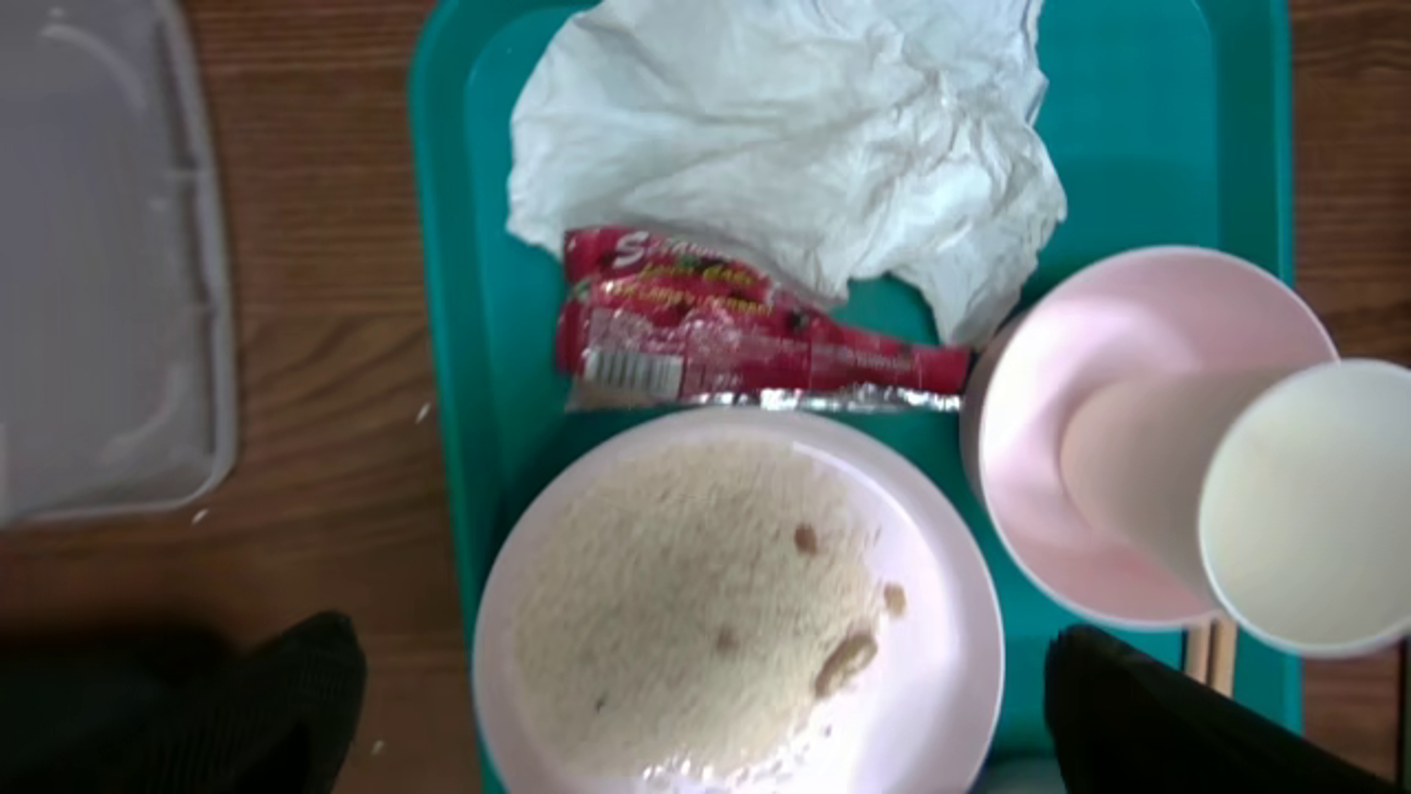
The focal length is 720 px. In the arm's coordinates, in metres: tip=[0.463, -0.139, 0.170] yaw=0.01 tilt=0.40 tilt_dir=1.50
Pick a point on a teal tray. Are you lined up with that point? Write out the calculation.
Teal tray: pixel (1162, 124)
Going straight down, the gripper lands at: (690, 470)
Gap right in the image ≈ 0.171 m
Gap up in the image ≈ 0.128 m
Image right, in the arm's axes = (cos(yaw), sin(yaw)) = (cos(0.01), sin(0.01)) = (1.000, 0.010)
Image up, in the arm's axes = (-sin(yaw), cos(yaw)) = (-0.010, 1.000)
Move = gap right × image right + gap up × image up = 0.171 × (1.000, 0.010) + 0.128 × (-0.010, 1.000) = (0.170, 0.130) m
Target = tip + move = (0.463, -0.139) + (0.170, 0.130) = (0.633, -0.009) m
Distance to move = √(0.170² + 0.130²) = 0.214 m
Lined up (within 0.02 m)? 0.214 ≥ 0.02, so no
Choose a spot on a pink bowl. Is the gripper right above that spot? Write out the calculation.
Pink bowl: pixel (1173, 309)
Going straight down, the gripper lands at: (690, 470)
Gap right in the image ≈ 0.153 m
Gap up in the image ≈ 0.057 m
Image right, in the arm's axes = (cos(yaw), sin(yaw)) = (cos(0.01), sin(0.01)) = (1.000, 0.010)
Image up, in the arm's axes = (-sin(yaw), cos(yaw)) = (-0.010, 1.000)
Move = gap right × image right + gap up × image up = 0.153 × (1.000, 0.010) + 0.057 × (-0.010, 1.000) = (0.152, 0.059) m
Target = tip + move = (0.463, -0.139) + (0.152, 0.059) = (0.615, -0.080) m
Distance to move = √(0.152² + 0.059²) = 0.163 m
Lined up (within 0.02 m)? 0.163 ≥ 0.02, so no
